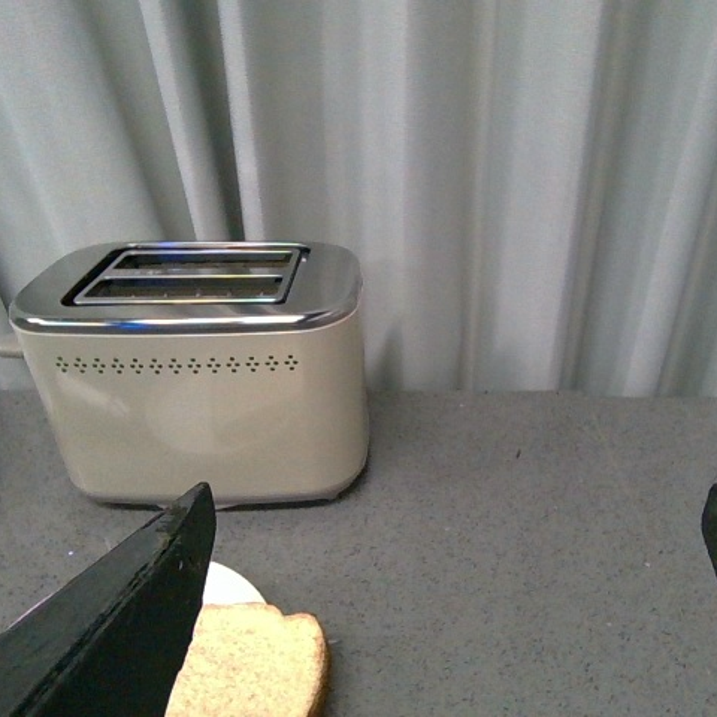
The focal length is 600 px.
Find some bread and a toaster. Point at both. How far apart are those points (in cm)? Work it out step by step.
Bread: pixel (256, 660), depth ≈ 34.8 cm
Toaster: pixel (190, 362), depth ≈ 41.0 cm
Difference across the image ≈ 18.6 cm
Depth difference = 41.0 - 34.8 = 6.2 cm
Straight-line distance = √(difference across the image² + depth difference²) = √(18.6² + 6.2²) = 19.6 cm
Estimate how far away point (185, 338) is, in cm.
40.0
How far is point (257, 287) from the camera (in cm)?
44.3
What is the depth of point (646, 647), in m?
0.385
